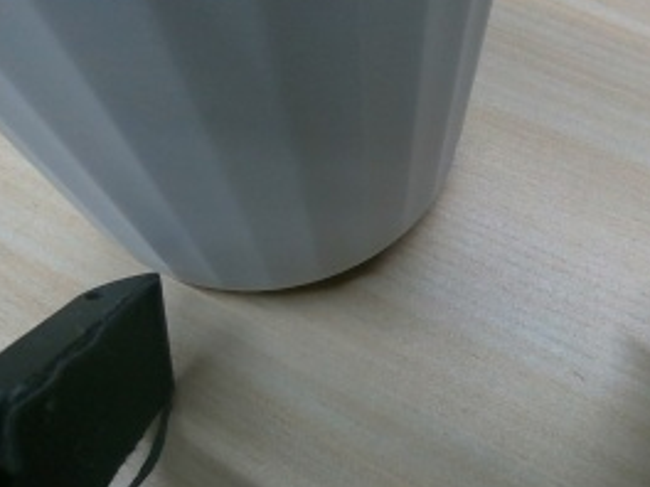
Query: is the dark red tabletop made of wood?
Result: It's pale beige with a wood grain, not dark red
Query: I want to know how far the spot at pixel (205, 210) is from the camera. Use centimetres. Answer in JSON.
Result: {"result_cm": 9.0}
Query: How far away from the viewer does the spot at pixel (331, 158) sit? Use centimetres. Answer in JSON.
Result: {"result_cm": 8.4}
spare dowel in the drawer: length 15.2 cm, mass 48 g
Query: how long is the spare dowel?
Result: 15.2 cm
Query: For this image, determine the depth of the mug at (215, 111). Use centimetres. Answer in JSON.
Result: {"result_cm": 7.0}
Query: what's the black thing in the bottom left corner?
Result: Looks like a gripper finger
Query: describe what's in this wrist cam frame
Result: The lower part of a grey, fluted, cup-like container stands on a pale wood-grain surface, with a dark gripper finger at the lower left.
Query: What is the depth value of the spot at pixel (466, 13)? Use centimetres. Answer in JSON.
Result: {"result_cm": 7.8}
